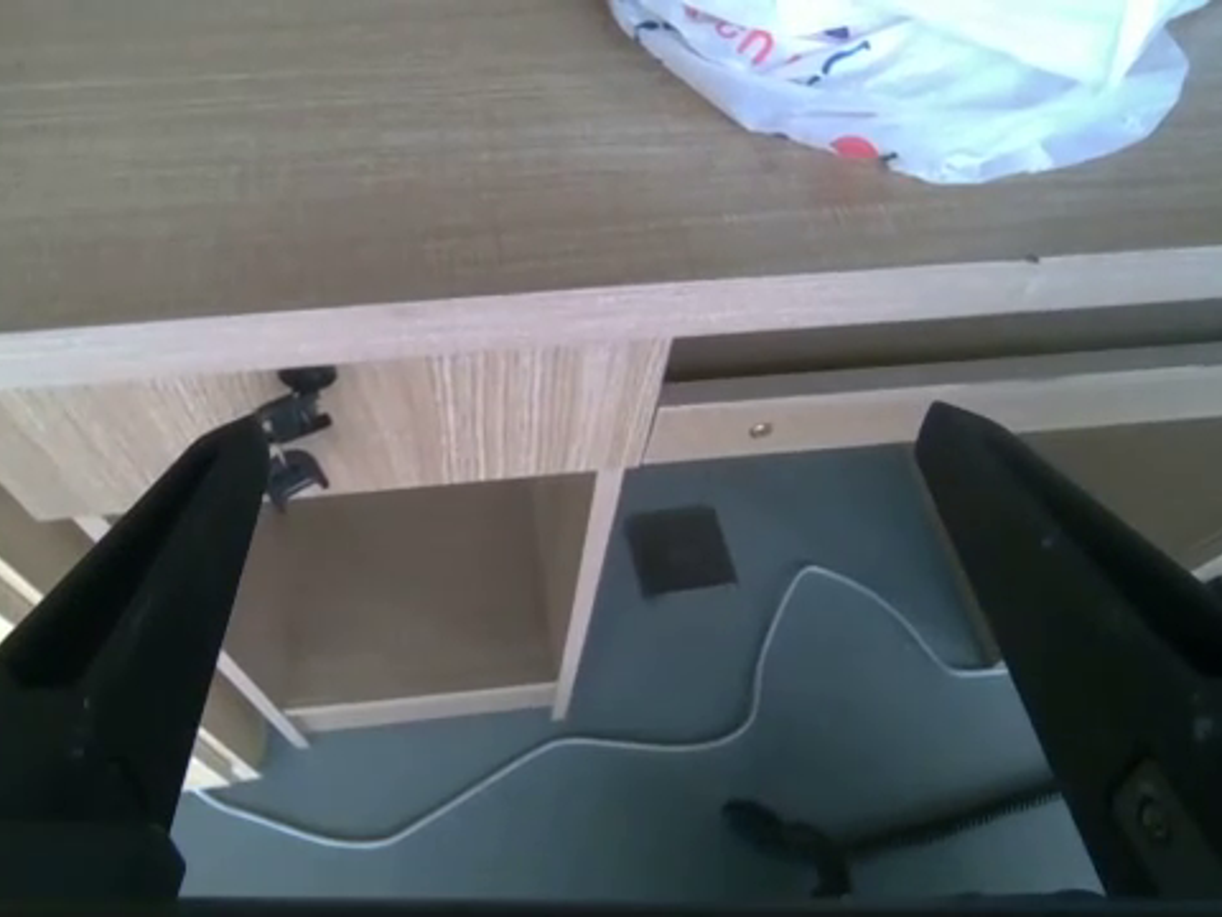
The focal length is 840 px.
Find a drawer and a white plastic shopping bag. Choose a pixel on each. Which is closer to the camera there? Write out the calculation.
Drawer: pixel (464, 419), depth ~ 37.8 cm
White plastic shopping bag: pixel (910, 85), depth ~ 27.7 cm
Depths: 27.7 < 37.8
Closer: white plastic shopping bag
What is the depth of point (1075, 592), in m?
0.094
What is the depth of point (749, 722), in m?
0.951
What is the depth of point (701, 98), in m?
0.325
